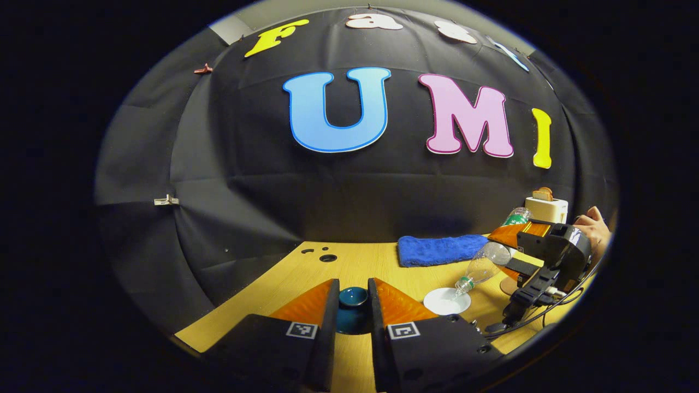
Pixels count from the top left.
- I'm checking: the folded blue towel near (439, 250) further than 100 cm from the camera? Yes or no?
- no
- Depth to pixel (440, 158), please. No need to be exact. Tell me briefly.
- Around 44 cm.
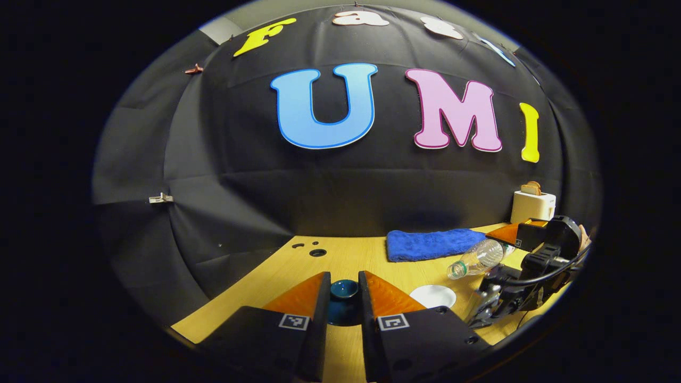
- I'm checking: the dark teal lid near (343, 292) further than 26 cm from the camera? Yes or no?
- no
- Depth to pixel (285, 132), please. No need to be exact. Tell me briefly.
- Around 45 cm.
